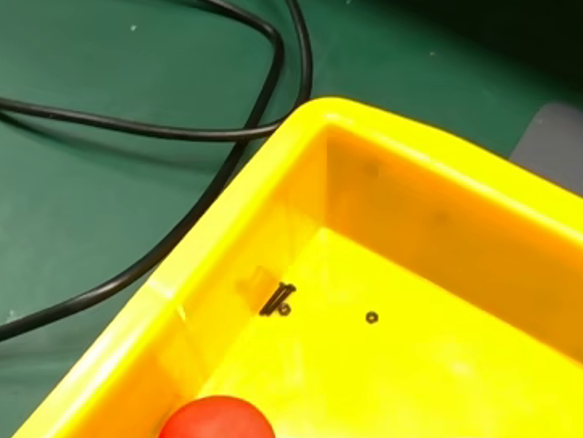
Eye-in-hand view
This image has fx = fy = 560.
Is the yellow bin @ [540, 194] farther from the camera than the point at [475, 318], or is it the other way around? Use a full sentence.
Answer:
Of the yellow bin @ [540, 194] and the point at [475, 318], the more distant from the viewpoint is the point at [475, 318].
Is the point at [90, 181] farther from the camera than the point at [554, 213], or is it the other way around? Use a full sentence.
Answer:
Of the point at [90, 181] and the point at [554, 213], the more distant from the viewpoint is the point at [90, 181].
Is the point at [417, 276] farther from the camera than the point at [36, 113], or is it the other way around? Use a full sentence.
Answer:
Of the point at [417, 276] and the point at [36, 113], the more distant from the viewpoint is the point at [36, 113].
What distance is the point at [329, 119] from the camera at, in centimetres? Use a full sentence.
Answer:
The scene depth at the point at [329, 119] is 20.8 cm.
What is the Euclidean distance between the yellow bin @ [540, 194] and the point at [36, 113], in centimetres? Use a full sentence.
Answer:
Going straight from the yellow bin @ [540, 194] to the point at [36, 113] covers 22.4 cm.
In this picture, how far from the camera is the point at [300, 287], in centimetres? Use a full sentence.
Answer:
The depth of the point at [300, 287] is 23.7 cm.
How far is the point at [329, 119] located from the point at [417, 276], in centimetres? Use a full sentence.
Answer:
The point at [417, 276] lies at a distance from the point at [329, 119] of about 7.8 cm.
